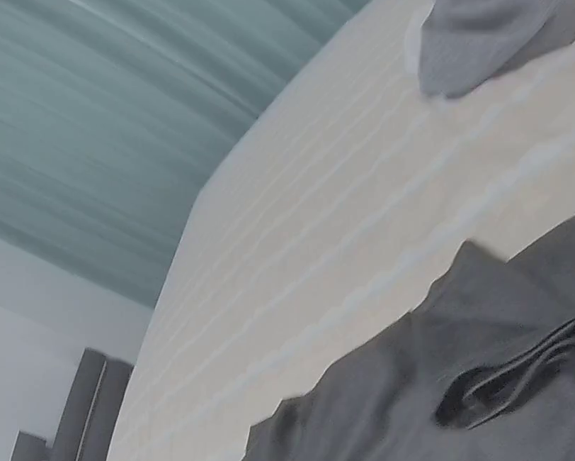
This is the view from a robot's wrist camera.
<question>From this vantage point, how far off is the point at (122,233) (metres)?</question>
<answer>2.19 m</answer>
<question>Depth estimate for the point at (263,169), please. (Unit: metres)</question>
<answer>0.80 m</answer>
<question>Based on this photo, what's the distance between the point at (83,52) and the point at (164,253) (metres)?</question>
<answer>1.21 m</answer>
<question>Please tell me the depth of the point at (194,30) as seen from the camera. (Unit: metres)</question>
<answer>1.49 m</answer>
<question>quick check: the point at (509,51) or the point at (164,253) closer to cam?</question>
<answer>The point at (509,51)</answer>
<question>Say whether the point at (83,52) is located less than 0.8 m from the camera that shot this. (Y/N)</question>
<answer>N</answer>
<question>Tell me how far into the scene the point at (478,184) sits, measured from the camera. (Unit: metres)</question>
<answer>0.24 m</answer>
